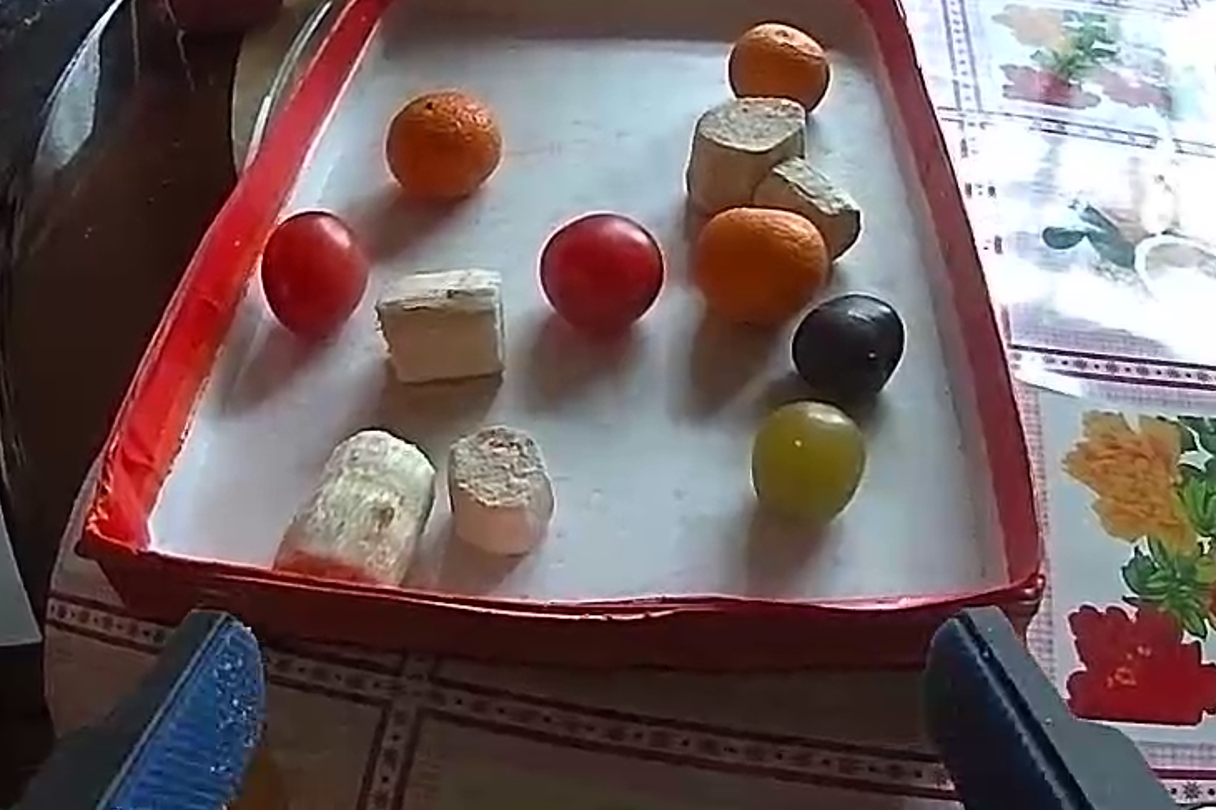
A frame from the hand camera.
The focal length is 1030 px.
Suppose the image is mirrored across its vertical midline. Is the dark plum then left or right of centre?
left
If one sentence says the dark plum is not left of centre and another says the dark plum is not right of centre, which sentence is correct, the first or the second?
the first
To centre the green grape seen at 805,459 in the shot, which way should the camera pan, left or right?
right
